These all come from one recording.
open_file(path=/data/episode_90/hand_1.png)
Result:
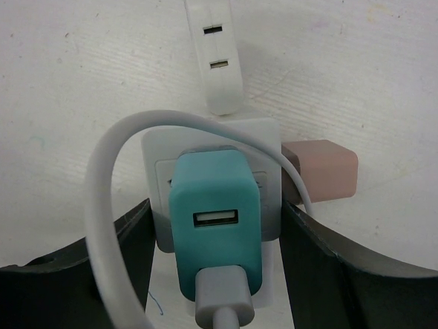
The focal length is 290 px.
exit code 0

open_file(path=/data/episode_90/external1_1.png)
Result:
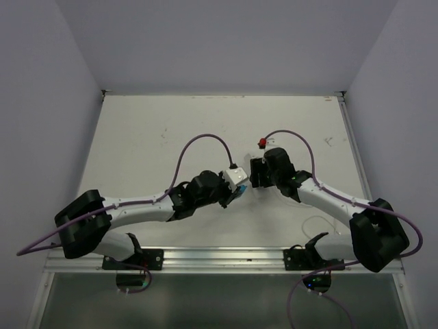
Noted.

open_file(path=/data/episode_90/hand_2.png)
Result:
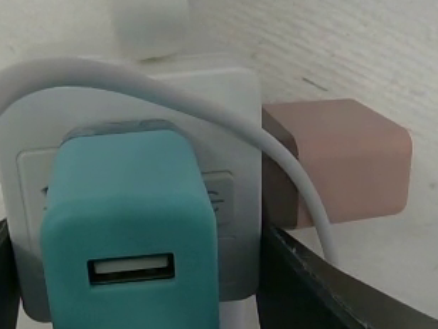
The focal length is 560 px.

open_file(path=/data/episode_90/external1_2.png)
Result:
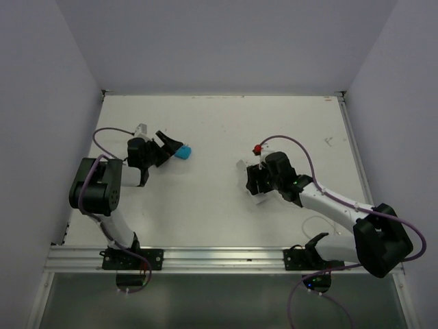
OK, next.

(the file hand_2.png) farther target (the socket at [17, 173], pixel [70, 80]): socket at [17, 173]
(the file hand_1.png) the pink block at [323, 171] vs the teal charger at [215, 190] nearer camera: teal charger
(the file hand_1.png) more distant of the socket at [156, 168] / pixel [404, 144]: pixel [404, 144]
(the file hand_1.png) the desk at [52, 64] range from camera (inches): 8.5
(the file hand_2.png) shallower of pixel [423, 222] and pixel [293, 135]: pixel [293, 135]
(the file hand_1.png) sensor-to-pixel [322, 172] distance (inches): 5.8
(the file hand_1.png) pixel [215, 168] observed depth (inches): 4.1
